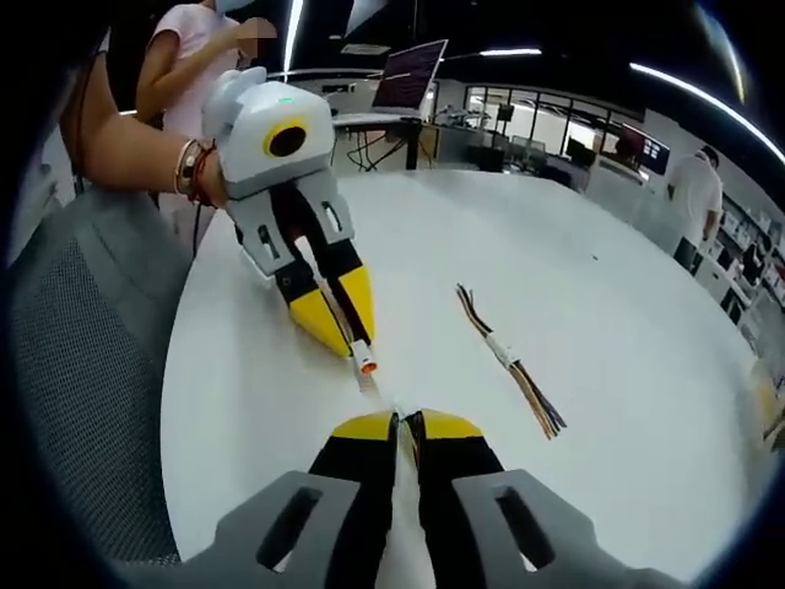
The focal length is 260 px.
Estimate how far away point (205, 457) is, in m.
0.108
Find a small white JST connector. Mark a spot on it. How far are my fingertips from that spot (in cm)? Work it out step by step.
Where the fingertips would meet: at (422, 404), depth ≈ 12.8 cm
Small white JST connector: at (361, 352), depth ≈ 16.6 cm
Forward = object depth - fingertip depth = 16.6 - 12.8 = 3.8 cm
Right of the fingertips ≈ -3.7 cm
Down from the fingertips ≈ -2.0 cm
Total distance = √(forward² + right² + down²) = √(3.8² + (-3.7)² + (-2.0)²) = 5.7 cm
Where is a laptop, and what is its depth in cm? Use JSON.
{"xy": [405, 91], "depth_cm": 54.6}
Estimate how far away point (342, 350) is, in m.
0.161
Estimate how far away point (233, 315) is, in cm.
20.5
